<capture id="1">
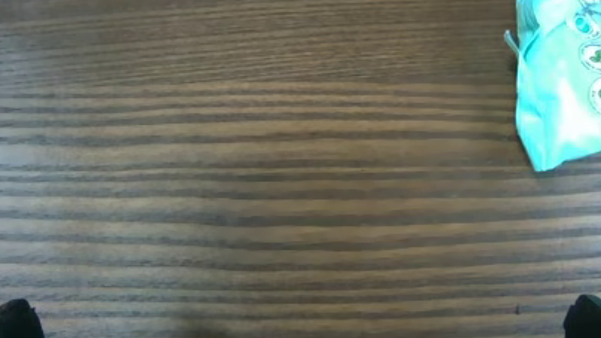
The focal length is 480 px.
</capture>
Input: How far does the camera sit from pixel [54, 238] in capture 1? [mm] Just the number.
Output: 167
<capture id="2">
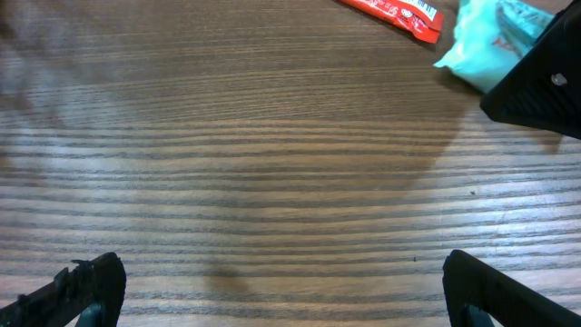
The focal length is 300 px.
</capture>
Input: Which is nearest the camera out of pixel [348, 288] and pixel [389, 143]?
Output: pixel [348, 288]
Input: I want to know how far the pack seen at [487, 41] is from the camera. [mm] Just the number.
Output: 188
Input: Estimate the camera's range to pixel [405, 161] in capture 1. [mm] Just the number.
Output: 181
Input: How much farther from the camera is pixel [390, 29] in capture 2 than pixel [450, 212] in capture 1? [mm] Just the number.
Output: 35
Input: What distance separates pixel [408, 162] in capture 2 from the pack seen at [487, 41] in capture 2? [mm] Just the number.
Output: 93
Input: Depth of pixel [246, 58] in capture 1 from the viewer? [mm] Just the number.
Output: 186
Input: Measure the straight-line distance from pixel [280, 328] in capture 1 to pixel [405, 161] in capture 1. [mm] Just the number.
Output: 75
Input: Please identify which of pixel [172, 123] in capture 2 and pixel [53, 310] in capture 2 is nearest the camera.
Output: pixel [53, 310] in capture 2
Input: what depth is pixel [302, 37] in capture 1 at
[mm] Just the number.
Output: 190
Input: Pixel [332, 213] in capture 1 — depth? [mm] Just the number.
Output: 175
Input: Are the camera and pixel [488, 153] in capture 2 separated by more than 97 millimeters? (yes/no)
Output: Yes
